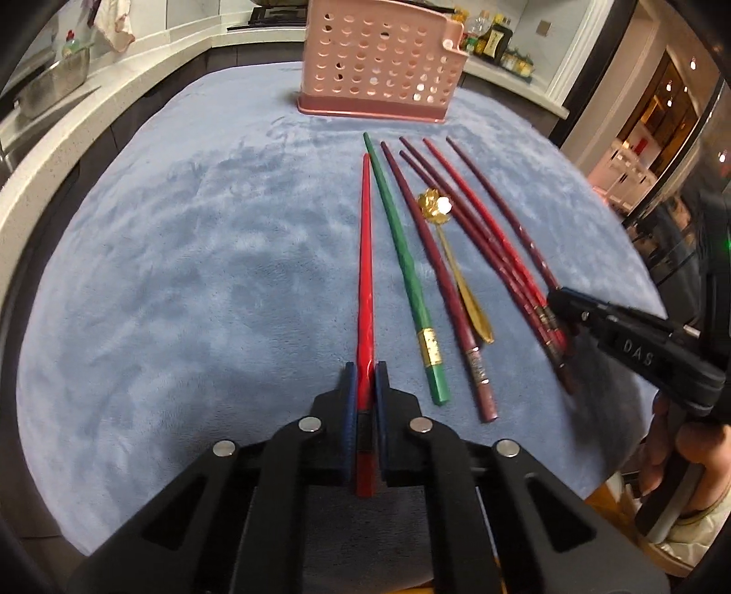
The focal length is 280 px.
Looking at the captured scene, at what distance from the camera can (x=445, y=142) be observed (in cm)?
26.3

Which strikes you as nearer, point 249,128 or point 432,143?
point 249,128

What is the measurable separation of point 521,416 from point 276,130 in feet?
0.969

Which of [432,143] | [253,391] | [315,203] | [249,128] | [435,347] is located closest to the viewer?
[253,391]

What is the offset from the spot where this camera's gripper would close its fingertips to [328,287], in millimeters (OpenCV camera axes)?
(-19, -40, 16)

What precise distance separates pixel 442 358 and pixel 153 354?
0.149 metres

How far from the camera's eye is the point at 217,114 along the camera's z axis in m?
0.237

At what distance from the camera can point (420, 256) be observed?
0.171 meters

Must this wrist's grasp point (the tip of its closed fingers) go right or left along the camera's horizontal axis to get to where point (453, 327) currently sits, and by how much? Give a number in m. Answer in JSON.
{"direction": "right", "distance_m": 0.049}

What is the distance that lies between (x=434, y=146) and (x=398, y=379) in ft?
0.773

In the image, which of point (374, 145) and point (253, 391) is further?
point (374, 145)

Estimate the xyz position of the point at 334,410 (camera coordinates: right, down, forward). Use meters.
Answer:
(-0.010, 0.037, 0.086)

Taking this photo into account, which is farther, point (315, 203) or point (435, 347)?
point (315, 203)

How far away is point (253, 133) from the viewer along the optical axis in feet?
0.704

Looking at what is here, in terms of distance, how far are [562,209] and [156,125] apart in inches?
19.66

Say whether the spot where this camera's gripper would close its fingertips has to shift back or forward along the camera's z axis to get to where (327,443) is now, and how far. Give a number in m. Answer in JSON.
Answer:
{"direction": "back", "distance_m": 0.059}

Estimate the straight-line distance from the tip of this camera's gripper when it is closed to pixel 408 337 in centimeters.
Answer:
2.9

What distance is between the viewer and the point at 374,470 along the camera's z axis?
10.3 centimetres

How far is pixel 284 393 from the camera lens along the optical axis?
0.116m

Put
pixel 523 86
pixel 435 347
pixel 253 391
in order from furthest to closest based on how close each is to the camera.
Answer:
pixel 523 86 > pixel 435 347 > pixel 253 391

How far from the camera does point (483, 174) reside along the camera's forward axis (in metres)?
0.244

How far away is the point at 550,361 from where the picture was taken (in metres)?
0.150

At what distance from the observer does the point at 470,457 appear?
65 mm

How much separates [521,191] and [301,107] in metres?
0.254

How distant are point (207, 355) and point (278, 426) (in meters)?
0.047

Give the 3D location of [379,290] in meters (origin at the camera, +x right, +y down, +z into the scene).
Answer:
(0.007, -0.003, 0.152)

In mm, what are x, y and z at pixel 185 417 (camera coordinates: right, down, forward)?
(-81, 54, 99)
